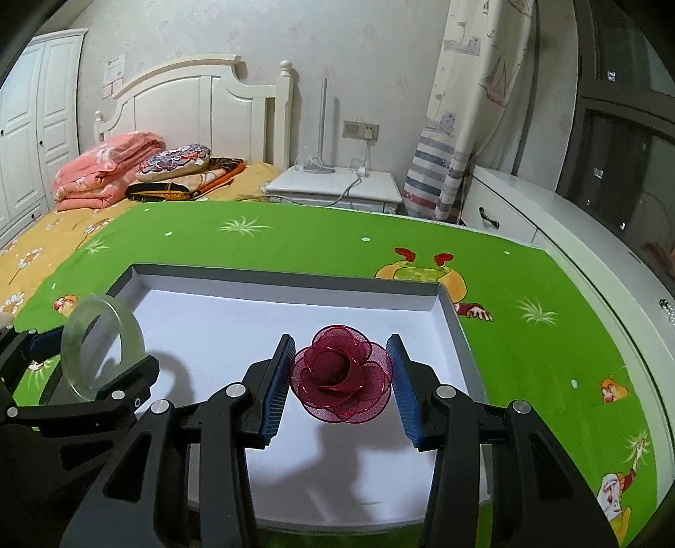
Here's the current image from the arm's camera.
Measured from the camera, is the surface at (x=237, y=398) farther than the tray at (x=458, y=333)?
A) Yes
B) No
B
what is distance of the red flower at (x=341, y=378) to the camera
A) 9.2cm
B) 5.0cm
A
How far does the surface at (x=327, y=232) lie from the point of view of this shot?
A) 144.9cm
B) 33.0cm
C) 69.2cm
B
